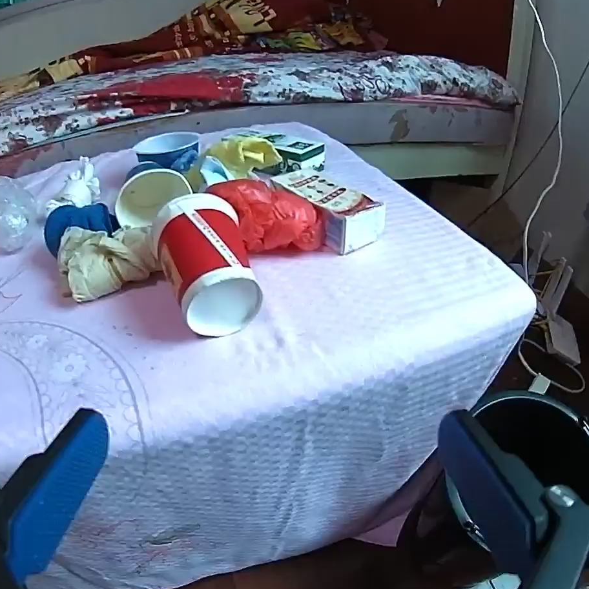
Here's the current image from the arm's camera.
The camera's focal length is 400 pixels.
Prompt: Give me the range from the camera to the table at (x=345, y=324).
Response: 0.263 meters

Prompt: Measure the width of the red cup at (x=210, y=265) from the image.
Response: 0.056 meters

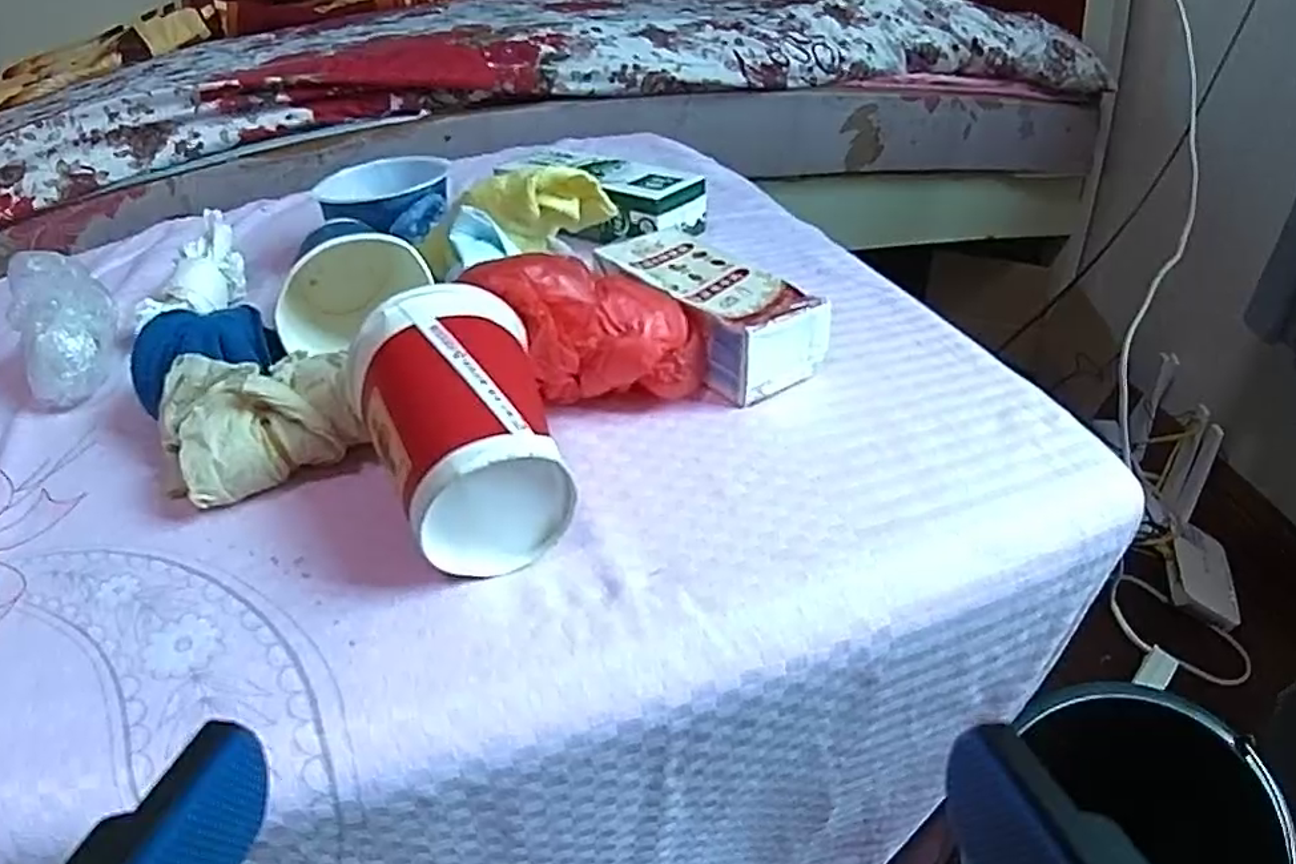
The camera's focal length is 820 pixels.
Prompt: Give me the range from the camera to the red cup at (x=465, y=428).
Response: 0.233 meters

